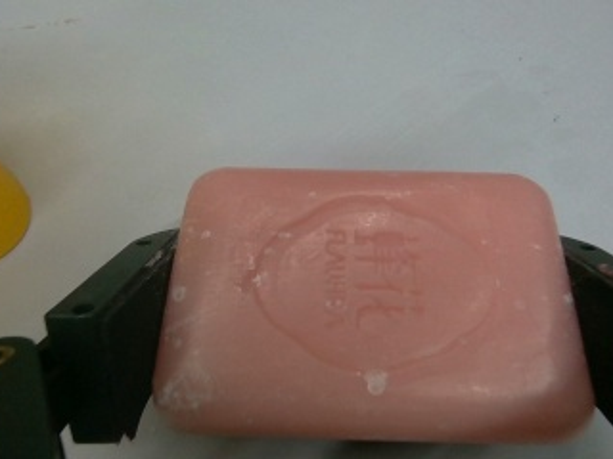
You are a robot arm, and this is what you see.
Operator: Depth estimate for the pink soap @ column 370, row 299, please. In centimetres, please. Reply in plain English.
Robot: The pink soap @ column 370, row 299 appears at a camera distance of 7.0 cm.
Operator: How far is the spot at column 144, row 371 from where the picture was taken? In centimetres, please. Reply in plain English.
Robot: From where the picture was taken, the spot at column 144, row 371 is about 7.2 cm away.
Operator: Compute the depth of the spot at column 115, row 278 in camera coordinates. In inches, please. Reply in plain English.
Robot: The depth of the spot at column 115, row 278 is 2.8 in.
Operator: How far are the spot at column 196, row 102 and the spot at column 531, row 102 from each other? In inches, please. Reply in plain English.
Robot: The vector from the spot at column 196, row 102 to the spot at column 531, row 102 has a length of 4.1 in.
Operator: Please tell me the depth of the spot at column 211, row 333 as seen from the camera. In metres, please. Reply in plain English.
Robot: The spot at column 211, row 333 sits 0.070 m from the camera.
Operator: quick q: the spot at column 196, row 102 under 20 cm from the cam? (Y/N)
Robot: Y
